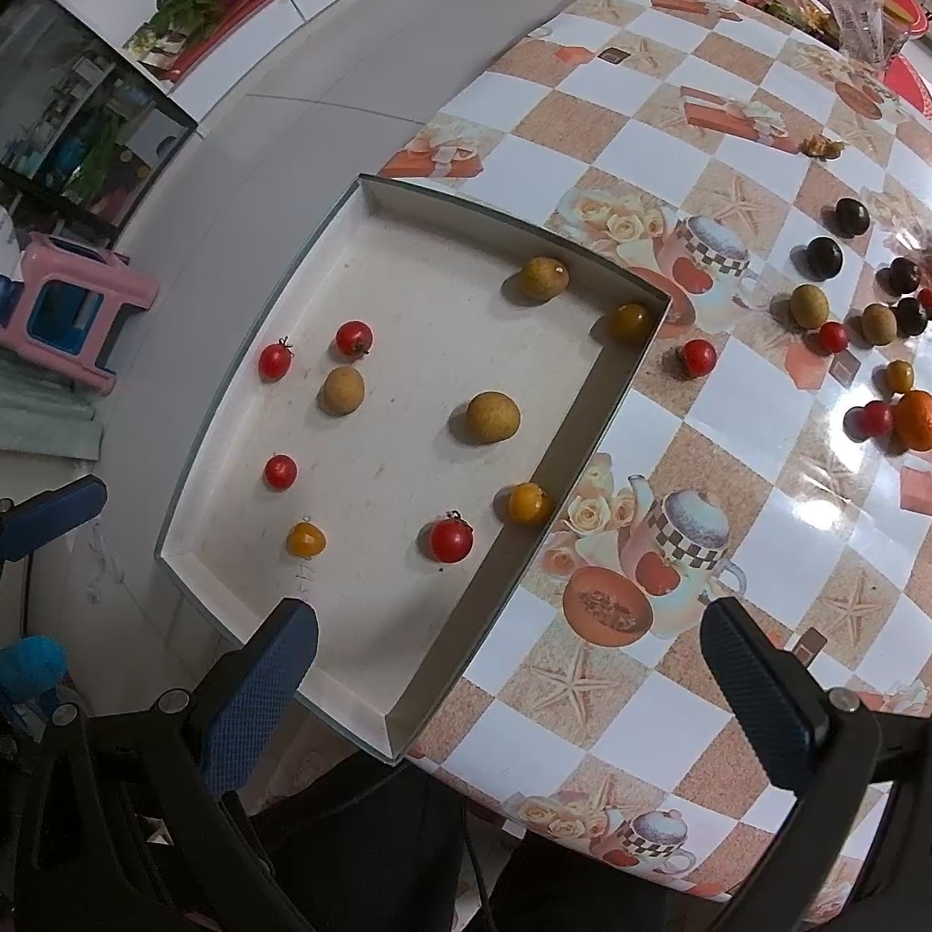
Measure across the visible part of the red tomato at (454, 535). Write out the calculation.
Physical size ≈ 2.5 cm
Edges: (432, 556), (467, 524)
Size in the image = √((467 - 432)² + (556 - 524)²) = 47 px
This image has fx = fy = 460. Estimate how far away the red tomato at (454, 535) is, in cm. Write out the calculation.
Depth = focal length × physical size / size in the image = 460 × 2.5 / 47 = 24.5 cm
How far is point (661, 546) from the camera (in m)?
0.239
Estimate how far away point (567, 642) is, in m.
0.243
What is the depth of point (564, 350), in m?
0.248
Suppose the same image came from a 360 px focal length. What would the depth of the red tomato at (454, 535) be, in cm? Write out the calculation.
Depth = focal length × physical size / size in the image = 360 × 2.5 / 47 = 19.1 cm
